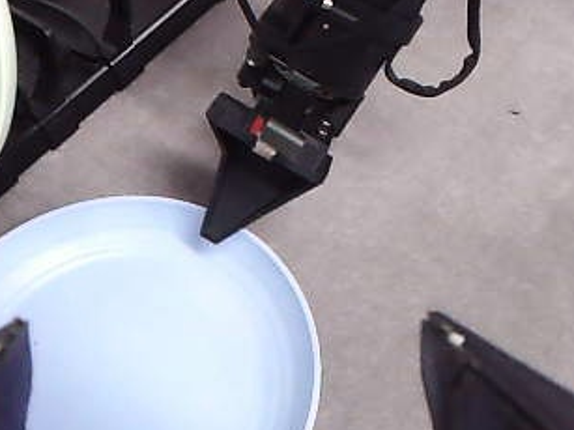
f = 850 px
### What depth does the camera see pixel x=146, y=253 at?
46.2 centimeters

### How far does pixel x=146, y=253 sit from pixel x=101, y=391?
7.9 centimeters

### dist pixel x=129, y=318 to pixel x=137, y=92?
16.6 centimeters

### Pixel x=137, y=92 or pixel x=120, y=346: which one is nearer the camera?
pixel x=120, y=346

